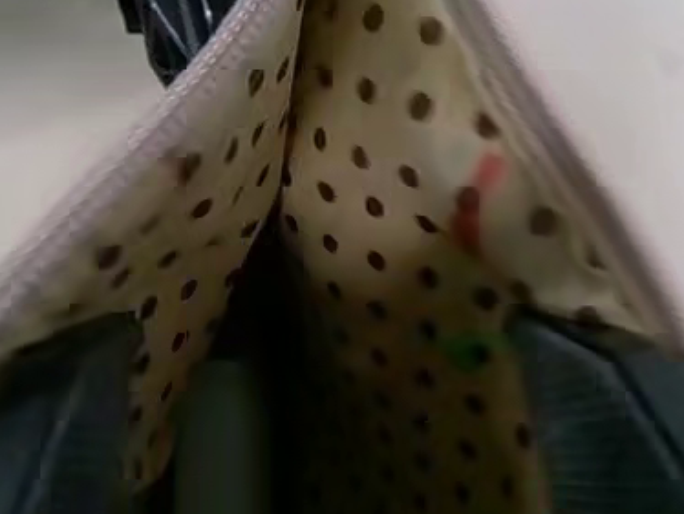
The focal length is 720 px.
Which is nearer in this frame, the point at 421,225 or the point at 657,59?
the point at 421,225

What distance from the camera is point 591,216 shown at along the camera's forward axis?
87 mm

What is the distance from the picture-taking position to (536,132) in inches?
3.56

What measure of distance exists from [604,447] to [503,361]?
3.0 centimetres

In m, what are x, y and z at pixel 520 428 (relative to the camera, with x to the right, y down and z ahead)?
(0.025, 0.024, 0.102)

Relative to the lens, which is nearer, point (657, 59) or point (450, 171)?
point (450, 171)

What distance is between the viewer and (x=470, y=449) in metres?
0.12

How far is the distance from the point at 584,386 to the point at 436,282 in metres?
0.04

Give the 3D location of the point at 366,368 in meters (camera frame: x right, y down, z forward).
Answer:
(0.004, 0.020, 0.133)

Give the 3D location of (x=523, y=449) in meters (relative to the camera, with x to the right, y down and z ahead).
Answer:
(0.025, 0.027, 0.103)

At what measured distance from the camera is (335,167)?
0.12m

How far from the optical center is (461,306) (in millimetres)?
108

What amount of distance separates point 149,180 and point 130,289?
1.7 centimetres

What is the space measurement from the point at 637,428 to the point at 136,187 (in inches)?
2.20

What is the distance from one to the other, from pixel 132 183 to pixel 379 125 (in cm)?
4.3

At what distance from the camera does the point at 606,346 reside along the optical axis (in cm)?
8.1

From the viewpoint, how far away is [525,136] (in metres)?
0.09

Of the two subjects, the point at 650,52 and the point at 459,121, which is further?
the point at 650,52

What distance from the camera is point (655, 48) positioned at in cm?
23.1

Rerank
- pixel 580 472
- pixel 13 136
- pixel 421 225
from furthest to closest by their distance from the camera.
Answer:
pixel 13 136 → pixel 421 225 → pixel 580 472

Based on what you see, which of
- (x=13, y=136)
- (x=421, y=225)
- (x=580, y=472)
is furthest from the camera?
(x=13, y=136)

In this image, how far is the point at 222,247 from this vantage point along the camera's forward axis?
11.4 cm

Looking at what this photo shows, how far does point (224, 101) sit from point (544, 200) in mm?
41
